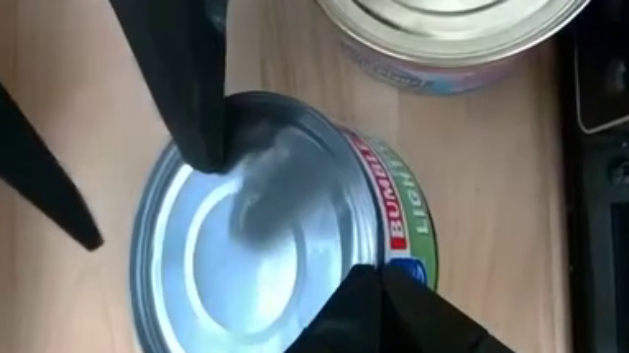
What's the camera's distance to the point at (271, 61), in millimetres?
The camera is 181 millimetres from the point at (271, 61).
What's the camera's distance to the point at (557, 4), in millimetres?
The camera is 126 millimetres from the point at (557, 4).
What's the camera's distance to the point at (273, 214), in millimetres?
The camera is 132 millimetres from the point at (273, 214).
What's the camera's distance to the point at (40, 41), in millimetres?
The camera is 194 millimetres from the point at (40, 41).
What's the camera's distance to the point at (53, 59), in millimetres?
The camera is 192 millimetres from the point at (53, 59).
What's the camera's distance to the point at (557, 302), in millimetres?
The camera is 162 millimetres from the point at (557, 302).
